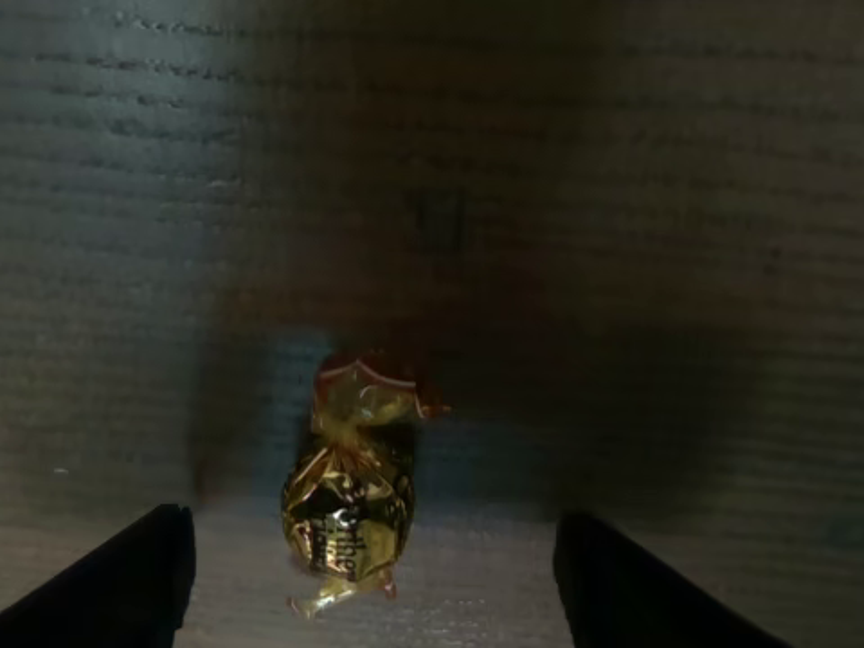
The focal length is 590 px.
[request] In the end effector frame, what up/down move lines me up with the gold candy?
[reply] 13 millimeters up
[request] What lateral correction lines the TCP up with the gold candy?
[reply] 5 millimeters to the left
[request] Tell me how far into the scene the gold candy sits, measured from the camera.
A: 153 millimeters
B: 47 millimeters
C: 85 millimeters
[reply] C
